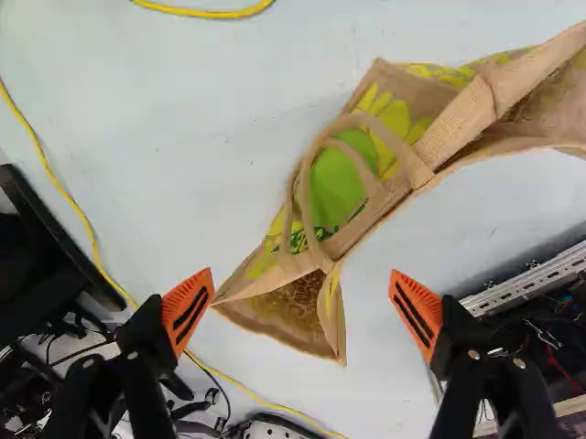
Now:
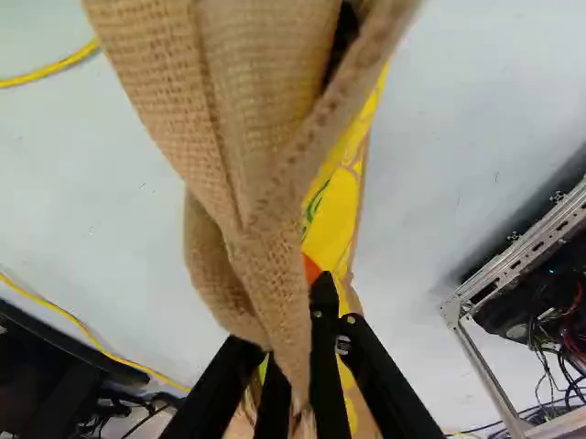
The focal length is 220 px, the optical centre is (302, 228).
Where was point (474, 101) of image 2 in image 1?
[496, 169]
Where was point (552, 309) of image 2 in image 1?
[501, 349]
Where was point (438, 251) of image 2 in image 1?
[426, 276]
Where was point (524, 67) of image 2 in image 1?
[539, 158]
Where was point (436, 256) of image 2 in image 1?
[422, 280]
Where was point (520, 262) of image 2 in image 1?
[487, 304]
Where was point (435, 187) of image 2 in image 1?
[444, 223]
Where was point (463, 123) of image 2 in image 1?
[483, 182]
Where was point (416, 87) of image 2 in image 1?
hidden
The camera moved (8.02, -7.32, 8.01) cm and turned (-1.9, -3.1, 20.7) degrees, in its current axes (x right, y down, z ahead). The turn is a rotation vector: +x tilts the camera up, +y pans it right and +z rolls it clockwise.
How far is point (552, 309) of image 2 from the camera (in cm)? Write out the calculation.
In image 1: (501, 349)
Lens distortion: too large to triangulate
Depth by eye ≈ 39.6 cm
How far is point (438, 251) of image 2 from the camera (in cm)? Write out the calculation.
In image 1: (426, 276)
Lens distortion: small
With the camera's turn undone = (426, 276) rotated by (1.9, 3.1, -20.7) degrees = (450, 220)
Shift in y = 220 − 251 = -31 px
Pixels from centre = 220 − 228 = -8 px
Depth = (focal length × move down − pixels from centre × move ahead) / shift = (220 × (-7.32) − (-8) × 8.01) / (-31) = (-1610.4 − (-64.08)) / (-31) = -1546.32 / (-31) = 49.9 cm
